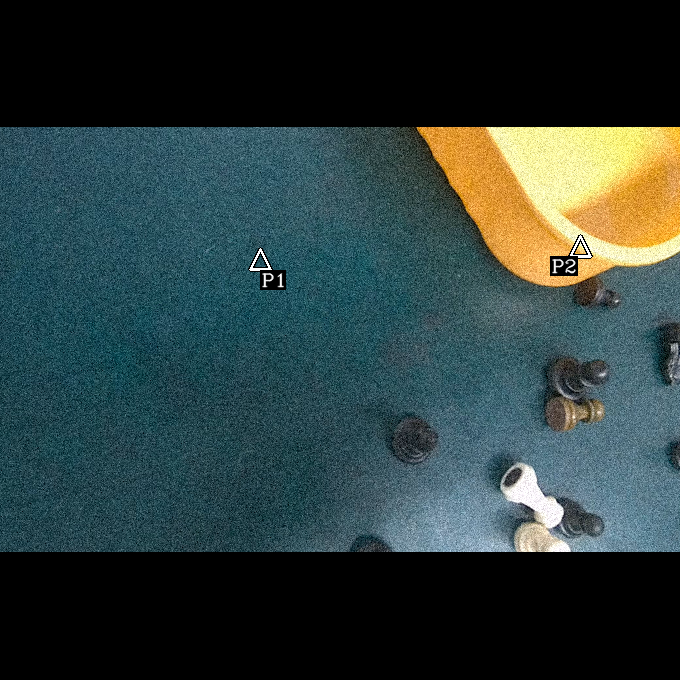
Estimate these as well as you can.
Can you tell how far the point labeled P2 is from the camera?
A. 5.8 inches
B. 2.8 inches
A
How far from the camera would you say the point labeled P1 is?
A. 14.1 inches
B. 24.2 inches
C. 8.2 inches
C
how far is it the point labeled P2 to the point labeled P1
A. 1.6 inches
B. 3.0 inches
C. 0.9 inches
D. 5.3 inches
D
